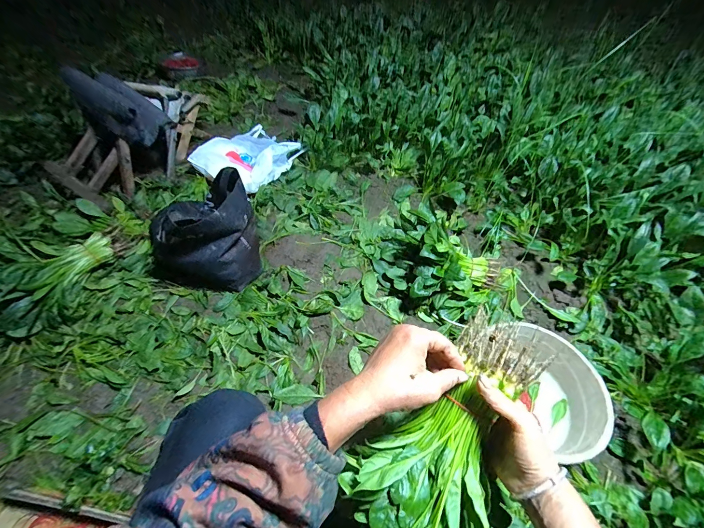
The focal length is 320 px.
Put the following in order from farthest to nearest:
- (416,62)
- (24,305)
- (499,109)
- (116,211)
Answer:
(416,62) > (499,109) > (116,211) > (24,305)

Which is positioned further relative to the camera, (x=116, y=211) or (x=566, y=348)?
(x=116, y=211)

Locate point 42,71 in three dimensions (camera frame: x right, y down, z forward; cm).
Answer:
(-150.7, -93.9, 157.0)

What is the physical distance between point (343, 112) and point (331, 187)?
0.27m

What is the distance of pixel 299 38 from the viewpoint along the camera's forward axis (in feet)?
5.42

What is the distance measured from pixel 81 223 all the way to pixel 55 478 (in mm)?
625

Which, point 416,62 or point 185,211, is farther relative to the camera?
point 416,62

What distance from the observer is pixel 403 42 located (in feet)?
5.31

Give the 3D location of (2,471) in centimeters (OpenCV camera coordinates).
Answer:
(-67.6, 40.2, 62.4)

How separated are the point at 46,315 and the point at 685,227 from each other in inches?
65.09

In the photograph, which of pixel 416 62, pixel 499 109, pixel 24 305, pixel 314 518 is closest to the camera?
pixel 314 518

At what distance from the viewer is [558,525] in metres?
0.29

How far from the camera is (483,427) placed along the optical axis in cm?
36.1

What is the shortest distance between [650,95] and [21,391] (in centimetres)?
216.9

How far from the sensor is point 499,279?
0.94m

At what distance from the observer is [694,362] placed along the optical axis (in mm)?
650

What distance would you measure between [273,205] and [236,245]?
0.949 ft

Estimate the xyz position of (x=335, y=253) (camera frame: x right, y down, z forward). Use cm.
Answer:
(-5.0, -3.4, 100.6)

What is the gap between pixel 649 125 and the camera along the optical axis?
3.697 ft

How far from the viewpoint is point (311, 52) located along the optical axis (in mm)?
1676

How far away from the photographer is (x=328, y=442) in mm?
292

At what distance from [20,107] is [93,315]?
3.073ft

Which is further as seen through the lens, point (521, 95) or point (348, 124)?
point (521, 95)
